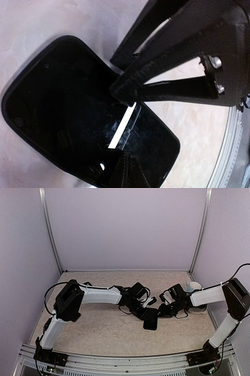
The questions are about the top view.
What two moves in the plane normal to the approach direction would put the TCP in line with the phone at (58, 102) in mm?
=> left: 42 and up: 48
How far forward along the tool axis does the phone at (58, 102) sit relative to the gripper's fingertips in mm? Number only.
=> 6
